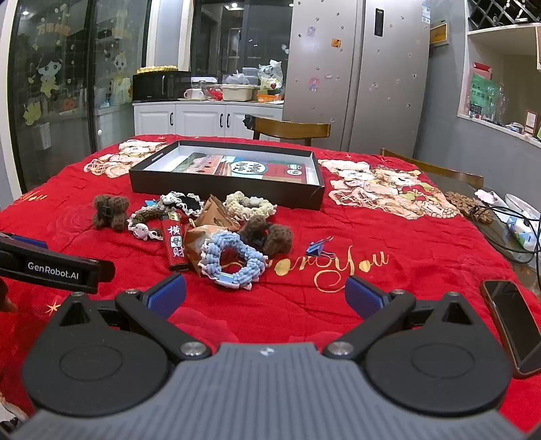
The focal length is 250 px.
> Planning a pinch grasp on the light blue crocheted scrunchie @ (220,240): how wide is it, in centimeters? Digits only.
6.2
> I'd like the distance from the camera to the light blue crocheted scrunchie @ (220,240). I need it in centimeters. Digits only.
23.9
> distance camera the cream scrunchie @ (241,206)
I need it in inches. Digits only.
13.0
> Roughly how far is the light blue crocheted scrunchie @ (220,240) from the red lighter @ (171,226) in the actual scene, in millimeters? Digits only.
76
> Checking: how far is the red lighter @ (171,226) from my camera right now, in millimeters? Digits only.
276
